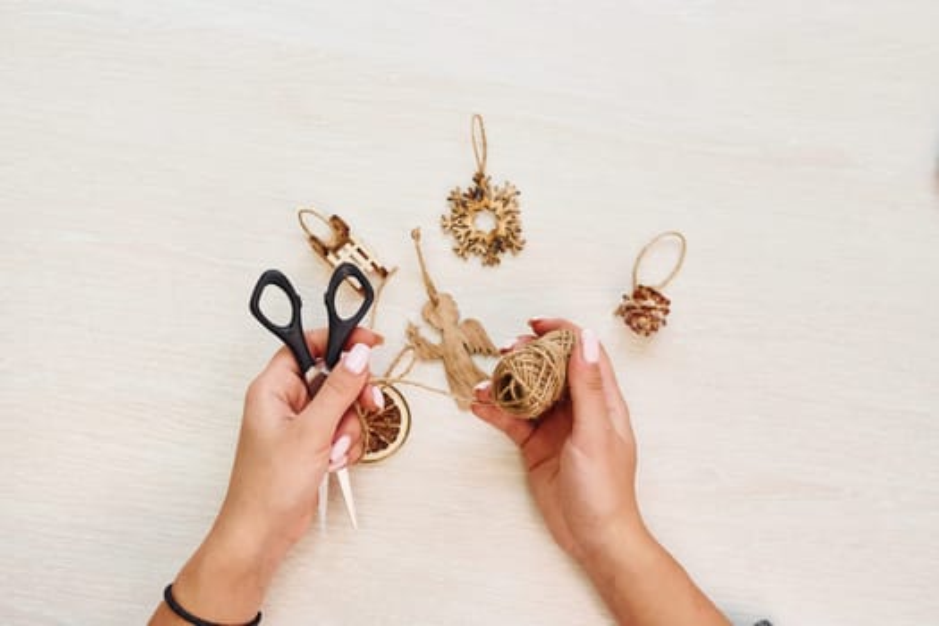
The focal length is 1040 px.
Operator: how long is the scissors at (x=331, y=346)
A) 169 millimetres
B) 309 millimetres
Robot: A
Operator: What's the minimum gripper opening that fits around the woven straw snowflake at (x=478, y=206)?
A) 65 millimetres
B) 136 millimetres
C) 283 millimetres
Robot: A
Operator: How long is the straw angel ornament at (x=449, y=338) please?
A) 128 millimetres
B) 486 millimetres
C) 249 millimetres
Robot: A
